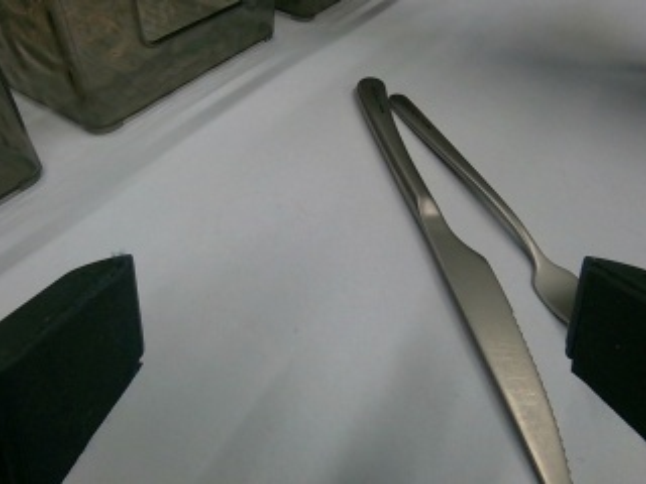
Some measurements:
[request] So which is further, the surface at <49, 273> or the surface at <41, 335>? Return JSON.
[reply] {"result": "surface at <49, 273>"}
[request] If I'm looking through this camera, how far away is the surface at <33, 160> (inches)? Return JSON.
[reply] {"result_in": 7.1}
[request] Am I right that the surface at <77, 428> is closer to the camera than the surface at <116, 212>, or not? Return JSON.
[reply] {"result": true}
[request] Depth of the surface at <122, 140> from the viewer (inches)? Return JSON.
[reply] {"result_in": 8.2}
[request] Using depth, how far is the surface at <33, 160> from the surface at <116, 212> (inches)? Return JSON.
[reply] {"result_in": 1.6}
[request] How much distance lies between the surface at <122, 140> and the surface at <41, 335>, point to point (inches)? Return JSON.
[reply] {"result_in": 6.8}
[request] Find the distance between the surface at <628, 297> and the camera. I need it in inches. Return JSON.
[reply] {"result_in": 2.8}
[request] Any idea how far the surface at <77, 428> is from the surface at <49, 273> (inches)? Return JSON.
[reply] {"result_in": 4.4}
